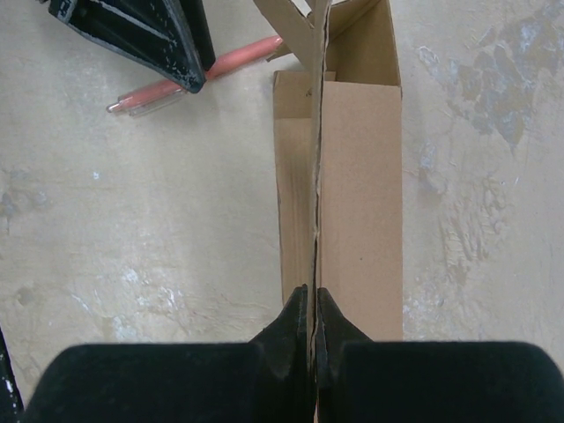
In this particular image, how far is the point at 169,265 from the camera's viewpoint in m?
0.310

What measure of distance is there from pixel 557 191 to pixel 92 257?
39.0cm

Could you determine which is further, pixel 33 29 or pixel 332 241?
pixel 33 29

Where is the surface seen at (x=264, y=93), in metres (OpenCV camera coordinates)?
(-0.013, -0.092, 0.303)

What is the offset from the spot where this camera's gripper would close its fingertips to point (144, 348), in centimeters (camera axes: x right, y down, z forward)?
(-2.3, -2.5, -11.0)

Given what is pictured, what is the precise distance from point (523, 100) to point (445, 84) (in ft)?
0.231

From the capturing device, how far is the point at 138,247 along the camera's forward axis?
0.309m

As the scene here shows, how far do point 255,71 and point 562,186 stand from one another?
28.0cm

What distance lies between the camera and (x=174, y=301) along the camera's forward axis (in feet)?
1.023

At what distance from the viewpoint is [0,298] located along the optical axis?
1.015 feet

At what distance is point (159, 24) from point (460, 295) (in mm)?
301

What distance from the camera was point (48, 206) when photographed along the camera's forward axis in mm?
306

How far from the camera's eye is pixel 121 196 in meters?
0.306

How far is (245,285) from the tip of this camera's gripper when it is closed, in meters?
0.173

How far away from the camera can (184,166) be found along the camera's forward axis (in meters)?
0.306

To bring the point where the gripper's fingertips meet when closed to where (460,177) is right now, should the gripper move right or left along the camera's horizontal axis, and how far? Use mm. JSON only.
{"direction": "right", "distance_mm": 139}

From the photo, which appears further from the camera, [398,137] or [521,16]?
[521,16]

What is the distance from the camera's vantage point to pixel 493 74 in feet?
1.000

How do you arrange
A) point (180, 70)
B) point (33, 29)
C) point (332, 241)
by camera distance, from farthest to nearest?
point (33, 29) → point (180, 70) → point (332, 241)

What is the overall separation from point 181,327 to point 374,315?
0.550ft

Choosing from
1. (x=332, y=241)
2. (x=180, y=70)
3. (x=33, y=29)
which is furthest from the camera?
(x=33, y=29)

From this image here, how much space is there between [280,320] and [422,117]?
0.258 m

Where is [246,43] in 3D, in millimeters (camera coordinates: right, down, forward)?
(-27, -130, 300)

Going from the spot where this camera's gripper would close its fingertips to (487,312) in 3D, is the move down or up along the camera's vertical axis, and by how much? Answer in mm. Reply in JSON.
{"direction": "down", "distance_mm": 51}

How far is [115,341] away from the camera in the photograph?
12.31 inches

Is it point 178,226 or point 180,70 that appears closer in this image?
point 180,70

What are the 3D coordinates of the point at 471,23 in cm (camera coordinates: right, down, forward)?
(15.6, -15.6, 30.2)
